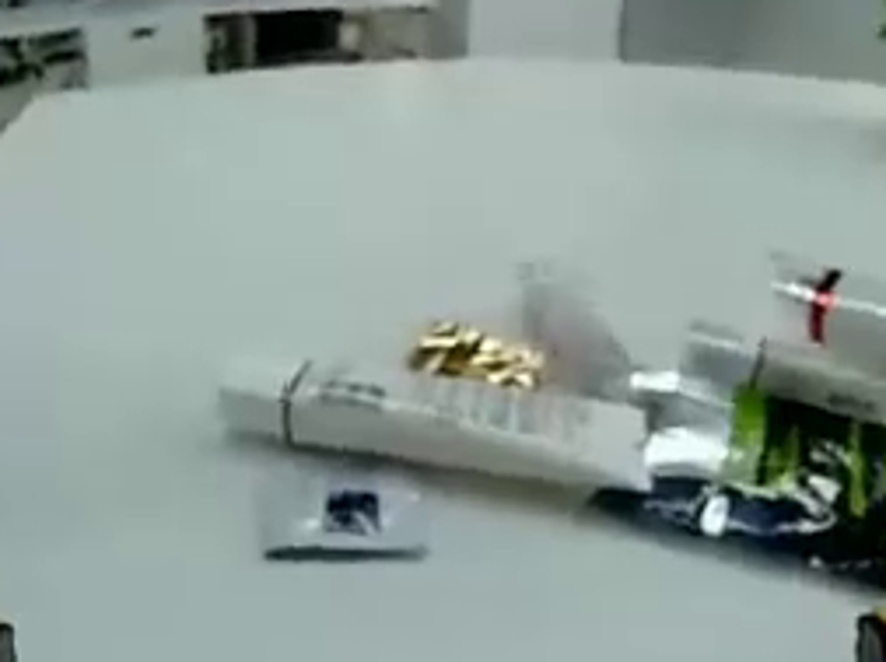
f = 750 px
distance from camera to the white tube near (316, 404) - 310 millimeters
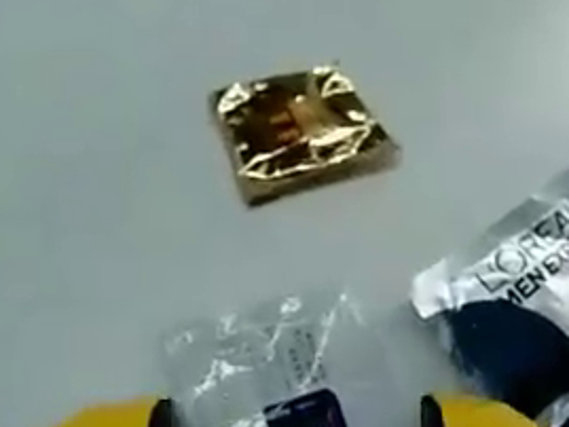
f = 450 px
distance from camera to the gold sachet near (297, 132) - 178 millimeters
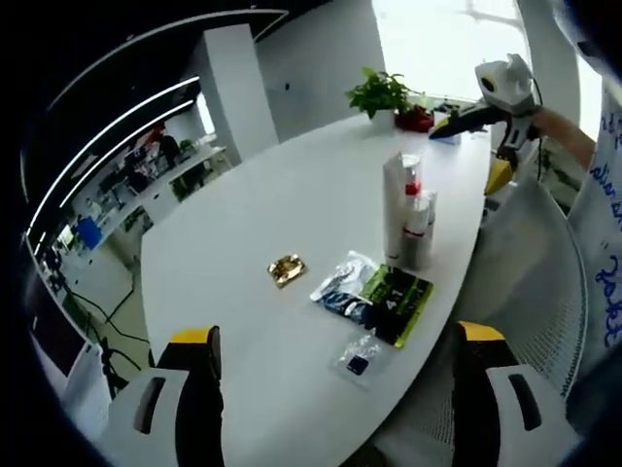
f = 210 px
distance from camera to the gold foil packet near (290, 267) - 377 millimeters
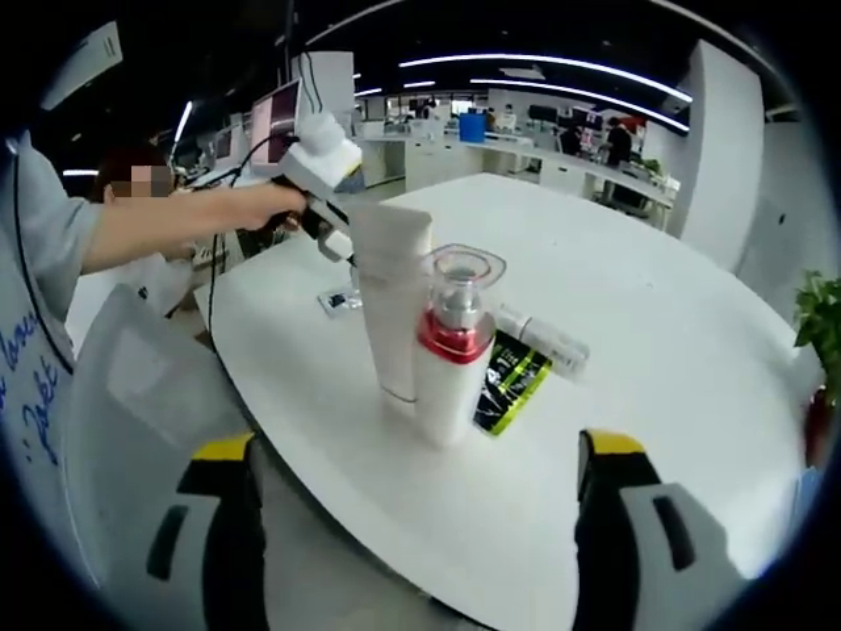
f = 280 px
distance from camera to the red-collared pump bottle near (454, 342) - 139 millimeters
